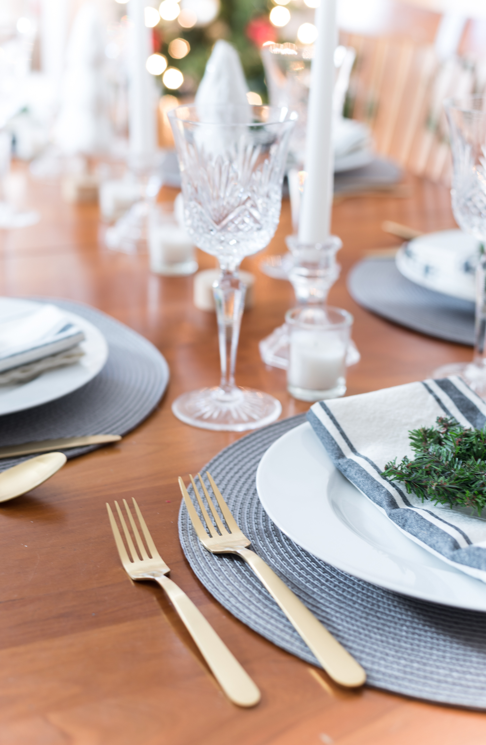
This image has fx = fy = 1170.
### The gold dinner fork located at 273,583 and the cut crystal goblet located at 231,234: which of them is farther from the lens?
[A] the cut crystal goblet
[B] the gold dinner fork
A

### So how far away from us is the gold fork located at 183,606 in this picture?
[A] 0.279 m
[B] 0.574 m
B

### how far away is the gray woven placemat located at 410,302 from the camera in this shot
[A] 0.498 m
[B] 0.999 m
B

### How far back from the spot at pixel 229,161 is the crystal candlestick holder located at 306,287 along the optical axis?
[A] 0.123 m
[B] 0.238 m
A

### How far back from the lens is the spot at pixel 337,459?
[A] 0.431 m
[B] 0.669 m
B

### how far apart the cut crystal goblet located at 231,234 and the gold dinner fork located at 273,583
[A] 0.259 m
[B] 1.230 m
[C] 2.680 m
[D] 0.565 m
A

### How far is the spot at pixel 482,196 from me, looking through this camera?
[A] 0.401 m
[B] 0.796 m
B

